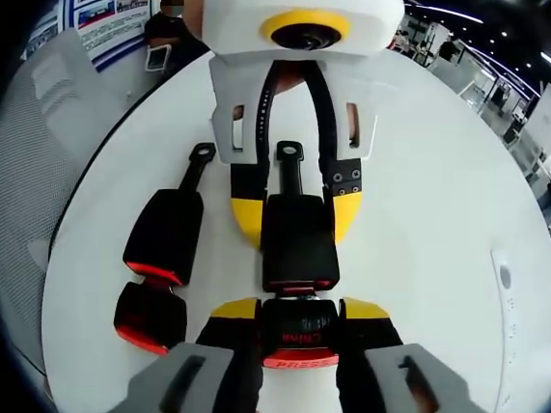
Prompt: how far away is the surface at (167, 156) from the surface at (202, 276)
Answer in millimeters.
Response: About 148 millimeters apart.

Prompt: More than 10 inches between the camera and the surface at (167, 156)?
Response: No.

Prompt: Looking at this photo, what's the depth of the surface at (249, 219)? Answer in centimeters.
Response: 13.2 centimeters.

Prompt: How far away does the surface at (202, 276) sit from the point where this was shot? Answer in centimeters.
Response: About 14.0 centimeters.

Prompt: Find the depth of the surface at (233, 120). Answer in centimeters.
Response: Roughly 10.3 centimeters from the viewpoint.

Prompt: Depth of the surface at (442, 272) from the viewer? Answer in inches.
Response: Around 5.8 inches.

